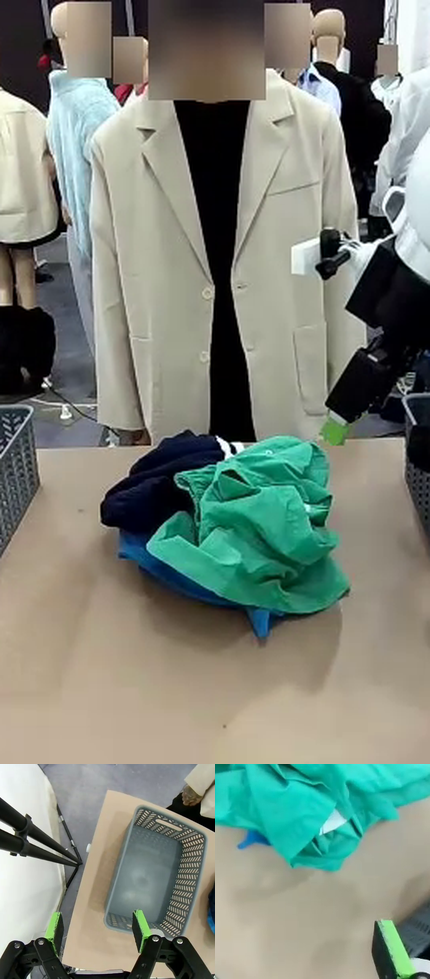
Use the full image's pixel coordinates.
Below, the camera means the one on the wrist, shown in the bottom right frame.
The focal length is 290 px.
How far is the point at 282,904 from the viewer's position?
405mm

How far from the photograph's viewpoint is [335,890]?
16.16 inches

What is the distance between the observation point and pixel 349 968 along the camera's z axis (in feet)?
1.366

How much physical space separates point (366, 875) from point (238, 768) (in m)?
0.226

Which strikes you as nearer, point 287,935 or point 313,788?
point 313,788

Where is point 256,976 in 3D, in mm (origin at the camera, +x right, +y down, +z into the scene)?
(-94, 153, 404)

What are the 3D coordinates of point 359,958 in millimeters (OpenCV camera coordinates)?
(56, 127, 417)

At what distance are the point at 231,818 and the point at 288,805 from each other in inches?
2.84

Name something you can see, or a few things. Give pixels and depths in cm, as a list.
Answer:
- green garment [305, 774]: 26.7 cm

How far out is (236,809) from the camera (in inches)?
11.73

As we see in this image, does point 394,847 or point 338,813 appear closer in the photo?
point 338,813

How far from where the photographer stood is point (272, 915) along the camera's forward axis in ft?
1.325

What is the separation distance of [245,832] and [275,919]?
0.423ft

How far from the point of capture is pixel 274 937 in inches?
15.95

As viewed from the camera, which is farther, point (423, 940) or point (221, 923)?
point (221, 923)

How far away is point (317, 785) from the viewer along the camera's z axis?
27.3 cm

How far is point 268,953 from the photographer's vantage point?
0.405 metres

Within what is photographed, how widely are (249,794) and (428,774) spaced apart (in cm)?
19.8
